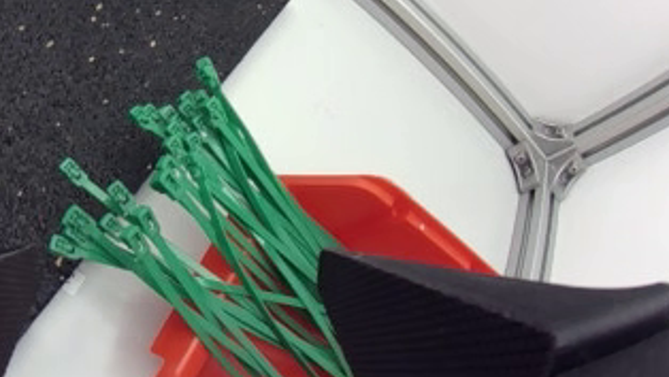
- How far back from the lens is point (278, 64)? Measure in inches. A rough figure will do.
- 16 in.
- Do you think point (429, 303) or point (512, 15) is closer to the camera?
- Point (429, 303) is nearer.
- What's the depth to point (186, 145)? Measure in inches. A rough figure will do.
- About 9 in from the camera.
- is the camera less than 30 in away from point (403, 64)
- Yes
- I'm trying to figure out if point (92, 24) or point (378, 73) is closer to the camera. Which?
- It's point (92, 24).
